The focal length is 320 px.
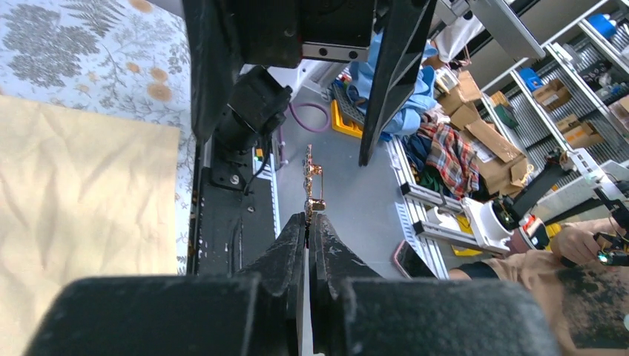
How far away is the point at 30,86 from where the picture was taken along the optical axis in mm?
396

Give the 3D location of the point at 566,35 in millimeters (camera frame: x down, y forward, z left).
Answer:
(-1580, 3428, -2720)

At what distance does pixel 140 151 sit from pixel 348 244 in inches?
14.80

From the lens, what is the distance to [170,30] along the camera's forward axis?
1.990 feet

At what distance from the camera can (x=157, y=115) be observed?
49.0cm

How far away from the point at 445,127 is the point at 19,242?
132.1cm

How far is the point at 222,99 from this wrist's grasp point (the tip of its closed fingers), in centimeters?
9.4

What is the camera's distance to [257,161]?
0.565 meters

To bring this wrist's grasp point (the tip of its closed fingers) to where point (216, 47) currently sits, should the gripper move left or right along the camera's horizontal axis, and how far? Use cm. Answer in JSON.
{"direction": "left", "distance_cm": 5.2}

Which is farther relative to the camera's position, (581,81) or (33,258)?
(581,81)

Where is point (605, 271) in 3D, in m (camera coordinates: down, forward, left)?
(0.221, 0.771, -0.707)

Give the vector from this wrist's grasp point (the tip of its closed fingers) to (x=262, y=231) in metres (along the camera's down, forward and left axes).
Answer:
(0.059, 0.341, 0.081)

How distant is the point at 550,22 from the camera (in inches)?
134.47

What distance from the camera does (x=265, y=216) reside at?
50.8 centimetres

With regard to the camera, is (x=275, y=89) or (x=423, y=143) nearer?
(x=275, y=89)

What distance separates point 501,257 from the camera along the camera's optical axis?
984mm

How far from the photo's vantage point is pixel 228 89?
0.642 ft

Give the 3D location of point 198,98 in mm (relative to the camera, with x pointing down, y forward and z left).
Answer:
(-43, 164, 61)

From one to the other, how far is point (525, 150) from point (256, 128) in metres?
3.998

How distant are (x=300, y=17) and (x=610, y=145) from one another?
3.767 m

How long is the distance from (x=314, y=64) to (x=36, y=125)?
0.359 metres

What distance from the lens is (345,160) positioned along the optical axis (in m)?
0.734

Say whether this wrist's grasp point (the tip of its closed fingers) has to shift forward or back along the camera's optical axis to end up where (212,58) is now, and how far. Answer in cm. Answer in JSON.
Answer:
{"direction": "forward", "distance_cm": 2.0}

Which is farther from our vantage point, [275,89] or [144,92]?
[144,92]

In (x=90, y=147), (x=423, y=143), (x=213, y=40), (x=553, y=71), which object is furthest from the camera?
(x=553, y=71)

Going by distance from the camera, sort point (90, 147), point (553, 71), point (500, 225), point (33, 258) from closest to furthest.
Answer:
1. point (33, 258)
2. point (90, 147)
3. point (500, 225)
4. point (553, 71)

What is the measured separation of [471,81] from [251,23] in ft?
12.070
